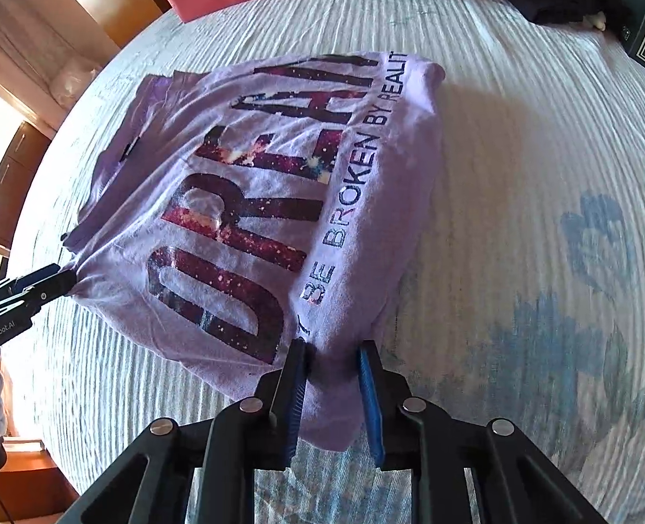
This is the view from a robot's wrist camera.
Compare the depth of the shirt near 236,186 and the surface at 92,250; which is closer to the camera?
shirt near 236,186
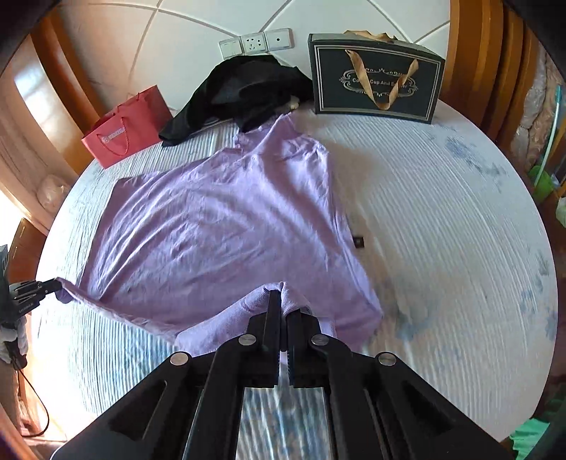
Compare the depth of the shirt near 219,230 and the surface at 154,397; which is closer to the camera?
surface at 154,397
